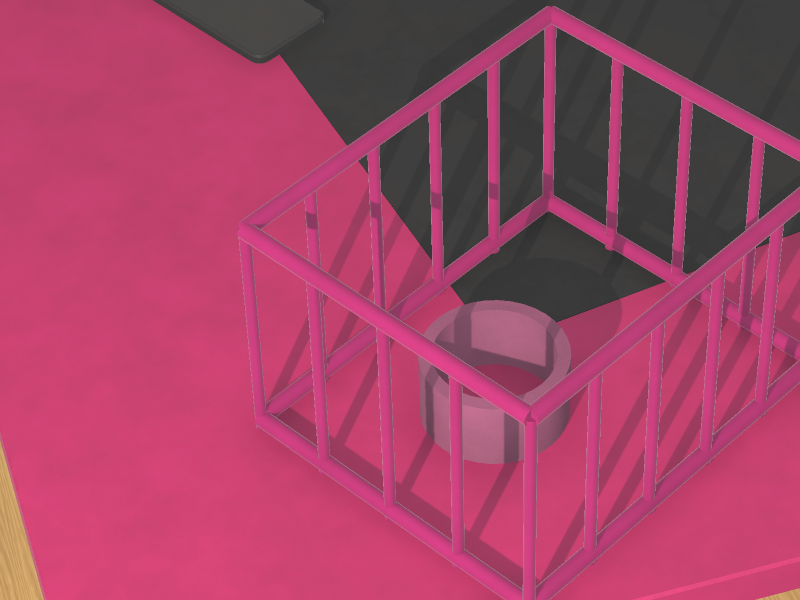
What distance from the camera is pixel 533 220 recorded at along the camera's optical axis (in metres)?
1.803

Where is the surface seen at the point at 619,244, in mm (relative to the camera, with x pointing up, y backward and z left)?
(36, -1778, -142)

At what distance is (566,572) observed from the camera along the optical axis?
62.21 inches

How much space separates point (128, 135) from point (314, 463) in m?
0.344

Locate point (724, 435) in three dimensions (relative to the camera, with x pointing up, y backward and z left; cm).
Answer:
(-8.2, -165.4, -19.6)

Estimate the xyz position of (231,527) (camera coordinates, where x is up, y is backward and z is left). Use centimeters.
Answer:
(-13.5, -162.9, 10.0)

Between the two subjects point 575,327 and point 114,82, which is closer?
point 575,327

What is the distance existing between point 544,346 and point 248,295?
19.8cm

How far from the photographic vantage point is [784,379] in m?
1.685

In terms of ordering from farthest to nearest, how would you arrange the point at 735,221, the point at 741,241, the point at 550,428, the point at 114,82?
the point at 114,82
the point at 735,221
the point at 550,428
the point at 741,241

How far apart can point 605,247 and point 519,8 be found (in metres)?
0.258

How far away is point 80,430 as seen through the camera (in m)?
1.688

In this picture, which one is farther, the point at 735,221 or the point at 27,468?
the point at 735,221

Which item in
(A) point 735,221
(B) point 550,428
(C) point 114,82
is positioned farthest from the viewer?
(C) point 114,82

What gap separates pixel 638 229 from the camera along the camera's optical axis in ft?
5.919

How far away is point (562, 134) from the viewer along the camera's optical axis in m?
1.874

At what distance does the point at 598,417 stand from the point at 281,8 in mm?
567

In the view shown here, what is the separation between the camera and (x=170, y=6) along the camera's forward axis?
197.7 centimetres

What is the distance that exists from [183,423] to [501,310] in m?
0.208

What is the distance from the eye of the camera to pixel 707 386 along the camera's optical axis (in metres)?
1.606

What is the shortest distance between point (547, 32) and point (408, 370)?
0.750ft

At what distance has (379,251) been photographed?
168.4cm
